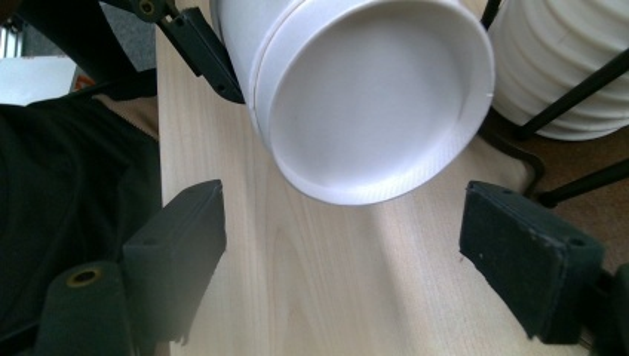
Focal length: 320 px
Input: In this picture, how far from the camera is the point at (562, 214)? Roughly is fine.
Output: Close to 0.16 m.
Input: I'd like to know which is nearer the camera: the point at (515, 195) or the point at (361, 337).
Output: The point at (515, 195) is in front.
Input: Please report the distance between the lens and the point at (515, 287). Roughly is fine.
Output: 0.07 m.
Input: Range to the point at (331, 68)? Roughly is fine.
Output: Estimated at 0.08 m.
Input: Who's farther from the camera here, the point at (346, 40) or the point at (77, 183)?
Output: Probably the point at (77, 183).
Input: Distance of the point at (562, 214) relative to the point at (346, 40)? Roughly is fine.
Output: 0.16 m
